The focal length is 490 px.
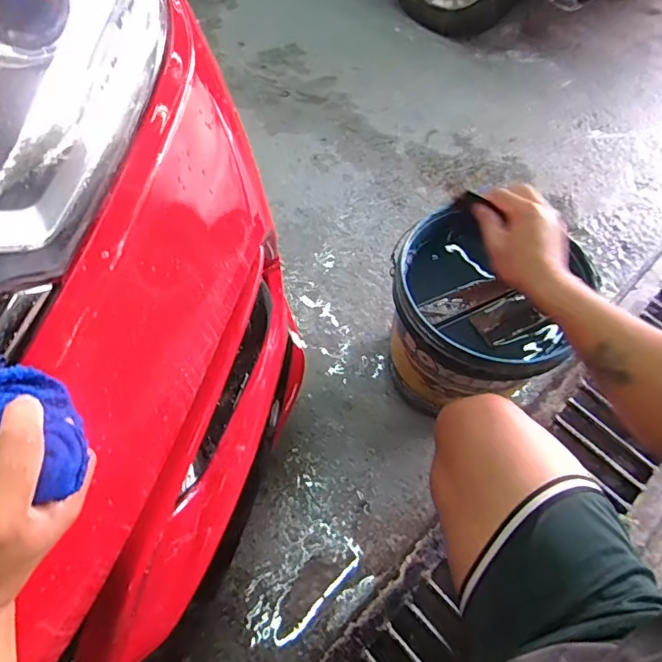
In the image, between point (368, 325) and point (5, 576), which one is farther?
point (368, 325)

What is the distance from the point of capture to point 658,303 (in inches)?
45.79

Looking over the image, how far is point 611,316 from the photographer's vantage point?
1.629 feet

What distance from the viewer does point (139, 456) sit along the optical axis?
424 mm

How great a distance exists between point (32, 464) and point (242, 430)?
422mm

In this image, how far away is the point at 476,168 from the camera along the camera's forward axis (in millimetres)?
1348

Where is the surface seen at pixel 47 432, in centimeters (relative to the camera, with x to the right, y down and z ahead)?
(-17.1, 6.1, 29.5)

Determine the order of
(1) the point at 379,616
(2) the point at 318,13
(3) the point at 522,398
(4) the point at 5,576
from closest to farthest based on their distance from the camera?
(4) the point at 5,576 → (1) the point at 379,616 → (3) the point at 522,398 → (2) the point at 318,13

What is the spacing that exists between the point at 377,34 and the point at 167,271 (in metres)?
1.64

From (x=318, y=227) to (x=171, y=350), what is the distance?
85.9 cm

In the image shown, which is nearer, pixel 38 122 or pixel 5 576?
pixel 5 576

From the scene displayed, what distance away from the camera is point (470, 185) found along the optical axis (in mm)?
1326

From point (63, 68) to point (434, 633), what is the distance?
36.66 inches

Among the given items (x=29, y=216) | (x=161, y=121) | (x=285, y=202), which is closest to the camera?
(x=29, y=216)

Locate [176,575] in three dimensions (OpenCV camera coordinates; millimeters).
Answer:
(-191, 303, 607)

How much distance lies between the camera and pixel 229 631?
0.80 meters

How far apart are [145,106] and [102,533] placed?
0.35 metres

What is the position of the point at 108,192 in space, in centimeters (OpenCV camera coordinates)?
(-17.2, -10.7, 37.8)

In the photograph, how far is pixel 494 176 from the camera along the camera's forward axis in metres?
1.34

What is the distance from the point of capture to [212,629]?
2.627 ft

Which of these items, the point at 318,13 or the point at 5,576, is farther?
the point at 318,13

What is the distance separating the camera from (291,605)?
2.707 ft

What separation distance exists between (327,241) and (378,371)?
1.229 ft
